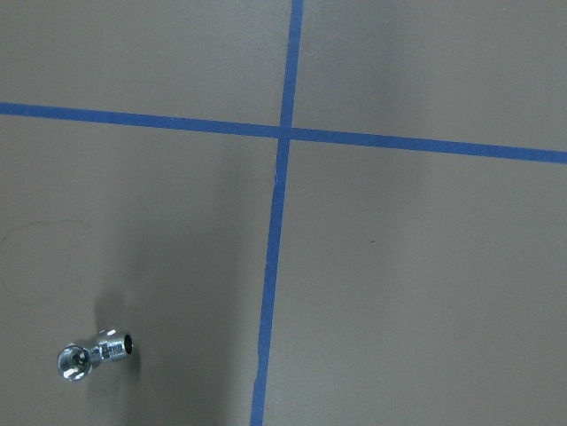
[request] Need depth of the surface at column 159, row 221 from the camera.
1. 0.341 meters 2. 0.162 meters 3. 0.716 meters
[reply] 1.
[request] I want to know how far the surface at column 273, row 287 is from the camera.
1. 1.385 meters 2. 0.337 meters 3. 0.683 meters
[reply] 2.
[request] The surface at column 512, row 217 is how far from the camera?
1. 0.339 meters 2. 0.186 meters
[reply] 1.
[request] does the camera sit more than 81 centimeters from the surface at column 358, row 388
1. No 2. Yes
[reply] 1.
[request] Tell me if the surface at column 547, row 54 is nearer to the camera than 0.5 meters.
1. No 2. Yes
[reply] 2.
